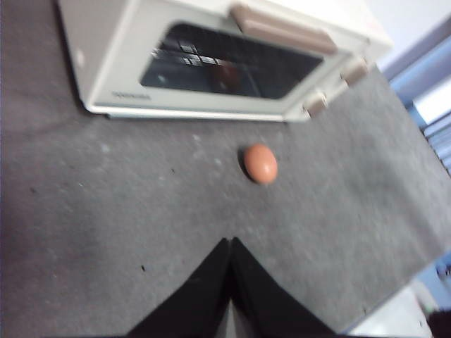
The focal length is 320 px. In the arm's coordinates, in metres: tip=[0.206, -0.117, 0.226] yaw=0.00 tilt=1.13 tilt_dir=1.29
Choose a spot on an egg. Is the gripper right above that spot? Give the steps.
Egg: at (261, 163)
Where the gripper would land: below the image
Offset right in the image ≈ 0.146 m
Offset up in the image ≈ 0.233 m
Image right, in the arm's axes = (cos(yaw), sin(yaw)) = (cos(0.00), sin(0.00)) = (1.000, 0.000)
Image up, in the arm's axes = (-sin(yaw), cos(yaw)) = (0.000, 1.000)
Move = offset right × image right + offset up × image up = 0.146 × (1.000, 0.000) + 0.233 × (0.000, 1.000) = (0.146, 0.233) m
New position = tip + move = (0.206, -0.117) + (0.146, 0.233) = (0.352, 0.116) m
Length of the move = √(0.146² + 0.233²) = 0.275 m
Lined up (within 0.02 m)? 0.275 ≥ 0.02, so no
